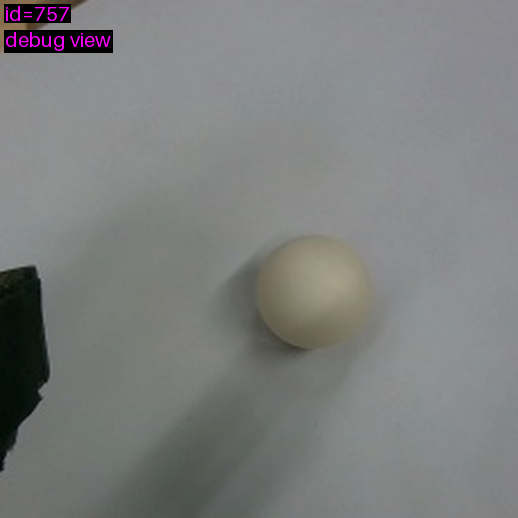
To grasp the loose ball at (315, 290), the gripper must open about 1.6 inches.
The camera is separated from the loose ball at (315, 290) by 6.2 inches.
